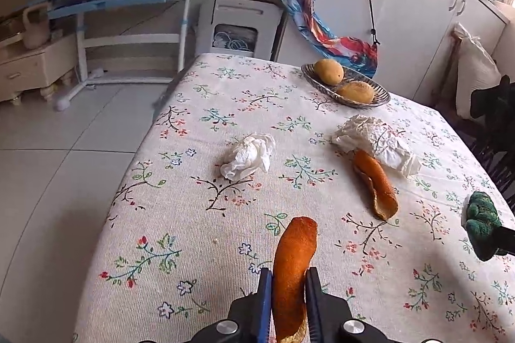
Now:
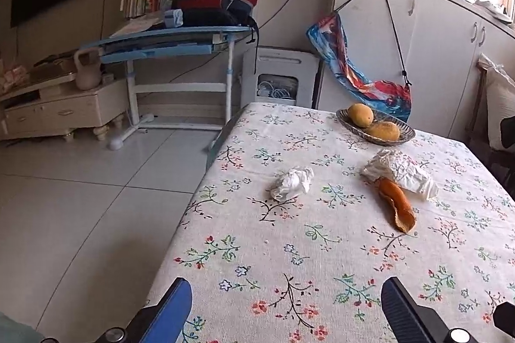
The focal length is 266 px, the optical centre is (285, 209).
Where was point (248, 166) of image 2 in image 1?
[193, 132]
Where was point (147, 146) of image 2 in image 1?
[95, 104]
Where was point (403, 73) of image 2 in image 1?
[372, 31]
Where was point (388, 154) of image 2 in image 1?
[365, 122]
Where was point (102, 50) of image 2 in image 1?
[51, 5]
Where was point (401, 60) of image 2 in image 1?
[371, 18]
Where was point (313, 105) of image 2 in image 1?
[273, 58]
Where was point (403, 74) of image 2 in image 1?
[372, 32]
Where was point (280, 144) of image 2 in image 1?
[234, 103]
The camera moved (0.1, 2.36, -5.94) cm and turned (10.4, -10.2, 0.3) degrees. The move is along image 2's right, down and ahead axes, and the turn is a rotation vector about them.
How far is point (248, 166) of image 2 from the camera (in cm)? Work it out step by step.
Same point in image 1: (193, 132)
Lens distortion: too large to triangulate
Depth by eye ≈ 31.9 cm
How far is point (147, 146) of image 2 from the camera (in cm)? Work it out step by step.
Same point in image 1: (95, 104)
Lens distortion: too large to triangulate
Depth by eye ≈ 121.9 cm
